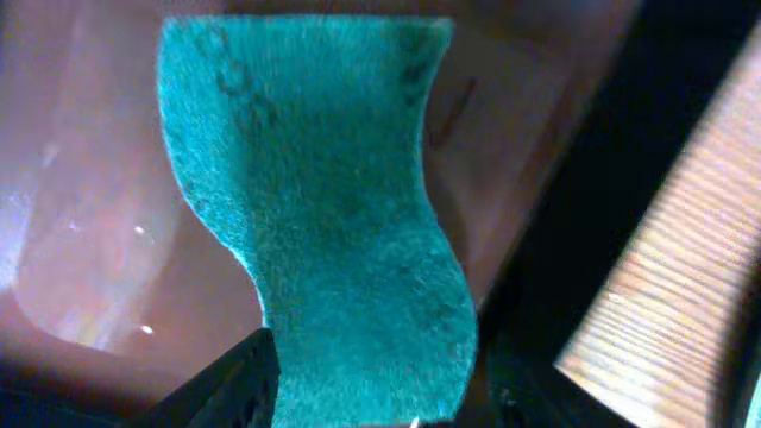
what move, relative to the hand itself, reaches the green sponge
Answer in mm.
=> Left: 20 mm, up: 59 mm, forward: 23 mm
